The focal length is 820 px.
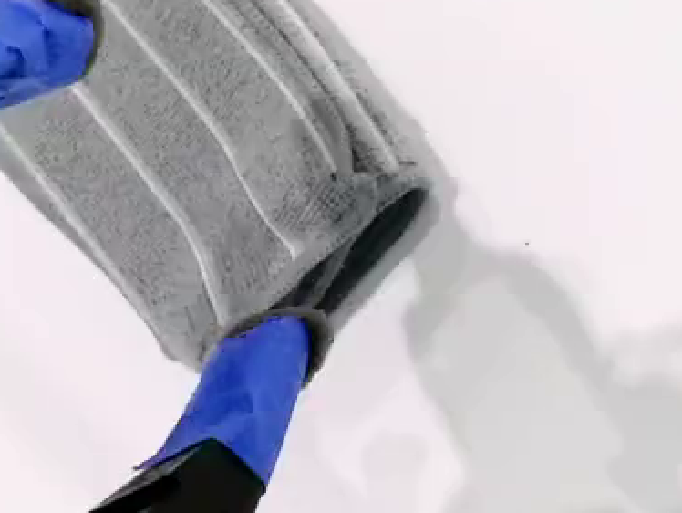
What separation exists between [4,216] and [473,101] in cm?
16.5

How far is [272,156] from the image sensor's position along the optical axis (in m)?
0.21

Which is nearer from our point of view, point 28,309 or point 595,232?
point 595,232

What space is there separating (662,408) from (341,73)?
0.356 ft

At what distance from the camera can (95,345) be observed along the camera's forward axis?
0.26 metres

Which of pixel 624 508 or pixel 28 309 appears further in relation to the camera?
pixel 28 309

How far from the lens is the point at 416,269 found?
20.7 centimetres

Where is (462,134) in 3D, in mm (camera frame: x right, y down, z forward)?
(29, -29, 194)

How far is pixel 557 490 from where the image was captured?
20.0 centimetres

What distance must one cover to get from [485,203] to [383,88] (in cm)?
3.8

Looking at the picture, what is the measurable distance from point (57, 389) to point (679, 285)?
194mm

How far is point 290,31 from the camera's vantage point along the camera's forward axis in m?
0.20

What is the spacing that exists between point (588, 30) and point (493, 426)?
0.315 feet

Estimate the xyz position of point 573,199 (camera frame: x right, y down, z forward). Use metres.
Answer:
(0.053, -0.013, 0.185)

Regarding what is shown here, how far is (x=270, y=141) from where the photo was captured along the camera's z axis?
0.21 m

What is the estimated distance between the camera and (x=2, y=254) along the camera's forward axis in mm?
276

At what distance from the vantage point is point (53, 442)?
0.916 feet

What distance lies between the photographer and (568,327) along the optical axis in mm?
191

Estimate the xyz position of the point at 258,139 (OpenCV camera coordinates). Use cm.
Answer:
(-2.1, -3.0, 20.9)

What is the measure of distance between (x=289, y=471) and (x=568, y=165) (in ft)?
0.39
